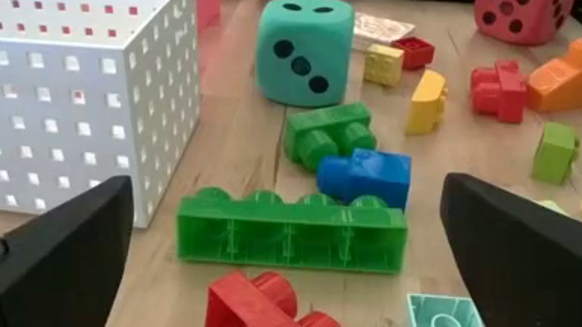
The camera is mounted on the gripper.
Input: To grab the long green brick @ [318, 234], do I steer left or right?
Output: right
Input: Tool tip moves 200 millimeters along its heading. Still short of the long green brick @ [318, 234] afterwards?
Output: No.
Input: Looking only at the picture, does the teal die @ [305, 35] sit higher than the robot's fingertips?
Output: Yes.
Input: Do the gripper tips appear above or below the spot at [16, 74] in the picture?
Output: Below.
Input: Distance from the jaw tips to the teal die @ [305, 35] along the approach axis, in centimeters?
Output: 30.4
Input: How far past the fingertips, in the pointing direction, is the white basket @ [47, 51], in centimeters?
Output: 14.3
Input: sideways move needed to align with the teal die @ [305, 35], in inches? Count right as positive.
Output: +1.5
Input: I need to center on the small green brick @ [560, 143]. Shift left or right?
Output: right
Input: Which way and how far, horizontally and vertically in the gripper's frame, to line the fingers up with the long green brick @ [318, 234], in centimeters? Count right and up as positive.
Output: +3.0, -10.4
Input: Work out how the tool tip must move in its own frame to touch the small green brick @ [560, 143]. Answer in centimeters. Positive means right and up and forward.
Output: +20.5, -8.2, +21.0
